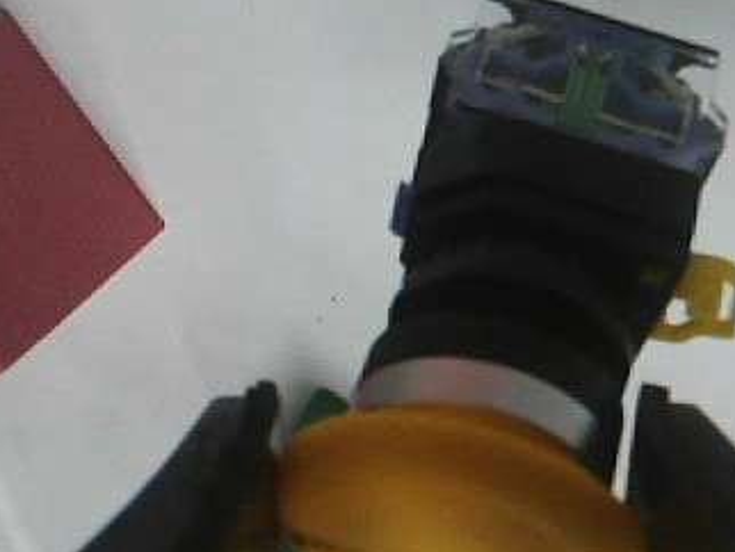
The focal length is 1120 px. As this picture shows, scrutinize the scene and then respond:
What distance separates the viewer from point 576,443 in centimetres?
10.8

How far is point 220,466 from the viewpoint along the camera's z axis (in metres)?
0.106

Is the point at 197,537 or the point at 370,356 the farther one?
the point at 370,356

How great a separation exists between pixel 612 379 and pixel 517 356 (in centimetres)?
1.3

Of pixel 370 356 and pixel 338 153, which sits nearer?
pixel 370 356

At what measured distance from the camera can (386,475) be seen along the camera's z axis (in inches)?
4.11

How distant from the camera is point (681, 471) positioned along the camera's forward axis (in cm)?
10.1

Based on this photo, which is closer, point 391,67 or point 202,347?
point 391,67

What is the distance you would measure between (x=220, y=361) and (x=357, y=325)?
0.138 feet

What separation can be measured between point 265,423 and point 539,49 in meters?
0.053

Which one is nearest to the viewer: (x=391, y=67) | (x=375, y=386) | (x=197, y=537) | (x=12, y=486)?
(x=197, y=537)

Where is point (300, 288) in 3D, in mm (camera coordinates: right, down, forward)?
(-15, 3, 261)

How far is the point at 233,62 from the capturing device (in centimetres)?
23.6

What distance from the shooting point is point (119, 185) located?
0.257 m

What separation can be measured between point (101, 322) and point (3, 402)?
5.1 cm

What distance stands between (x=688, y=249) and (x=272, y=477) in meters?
0.051

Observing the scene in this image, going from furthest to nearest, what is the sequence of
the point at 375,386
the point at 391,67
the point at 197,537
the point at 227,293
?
the point at 227,293, the point at 391,67, the point at 375,386, the point at 197,537

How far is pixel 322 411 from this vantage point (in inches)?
10.62

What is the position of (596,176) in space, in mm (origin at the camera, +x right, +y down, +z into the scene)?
(25, -11, 122)

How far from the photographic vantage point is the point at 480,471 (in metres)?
0.102

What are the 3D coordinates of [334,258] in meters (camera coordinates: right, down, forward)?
(-0.007, -0.004, 0.252)

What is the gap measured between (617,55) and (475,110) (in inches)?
0.75

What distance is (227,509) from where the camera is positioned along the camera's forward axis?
99mm
